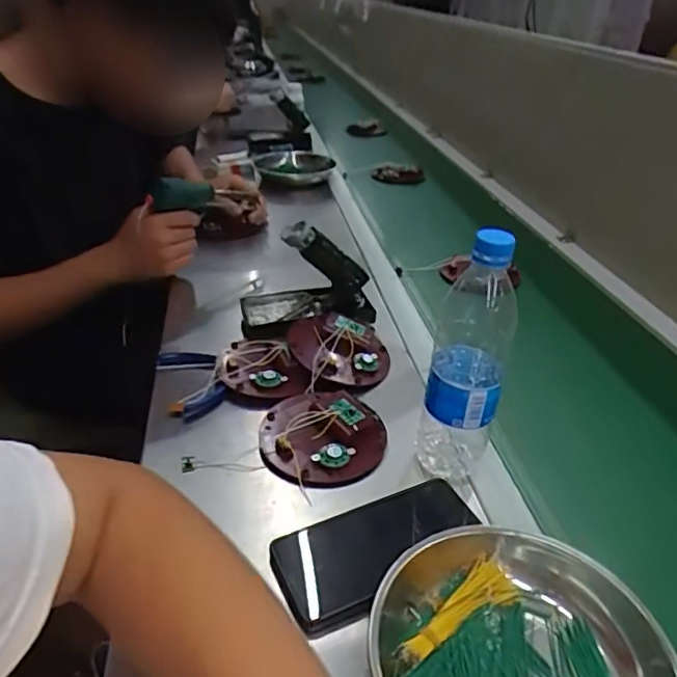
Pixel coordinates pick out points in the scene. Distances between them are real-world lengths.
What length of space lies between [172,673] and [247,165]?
1.19m

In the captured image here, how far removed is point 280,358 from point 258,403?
5.7cm

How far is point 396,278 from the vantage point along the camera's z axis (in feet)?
2.96

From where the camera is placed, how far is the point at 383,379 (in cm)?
66.6

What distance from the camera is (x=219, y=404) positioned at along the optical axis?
2.045 ft

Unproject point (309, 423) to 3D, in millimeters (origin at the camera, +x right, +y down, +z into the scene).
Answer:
(-28, 82, 568)

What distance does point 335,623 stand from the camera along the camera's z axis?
414 mm

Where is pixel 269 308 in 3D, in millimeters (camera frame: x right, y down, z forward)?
(-90, -38, 757)

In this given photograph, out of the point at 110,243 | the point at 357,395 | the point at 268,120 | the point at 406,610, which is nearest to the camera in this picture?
the point at 406,610

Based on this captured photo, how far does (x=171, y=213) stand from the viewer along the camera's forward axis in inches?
34.55

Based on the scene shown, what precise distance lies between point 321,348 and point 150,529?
36.8cm

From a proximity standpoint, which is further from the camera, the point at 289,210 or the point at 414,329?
the point at 289,210

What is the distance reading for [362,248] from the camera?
0.94 m

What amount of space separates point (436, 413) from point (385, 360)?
192mm

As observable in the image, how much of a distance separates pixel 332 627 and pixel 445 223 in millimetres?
1341

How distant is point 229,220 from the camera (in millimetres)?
1000

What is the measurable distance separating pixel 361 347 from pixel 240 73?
1977mm

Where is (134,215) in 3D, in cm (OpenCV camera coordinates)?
(-28.9, -17.4, 82.4)

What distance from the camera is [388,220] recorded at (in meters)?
1.65

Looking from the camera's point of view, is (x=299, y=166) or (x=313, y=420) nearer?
(x=313, y=420)

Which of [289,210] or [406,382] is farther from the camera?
[289,210]

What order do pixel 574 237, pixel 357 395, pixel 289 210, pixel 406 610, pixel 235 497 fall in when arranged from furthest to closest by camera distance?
pixel 289 210 → pixel 574 237 → pixel 357 395 → pixel 235 497 → pixel 406 610

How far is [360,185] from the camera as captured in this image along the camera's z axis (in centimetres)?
149.6
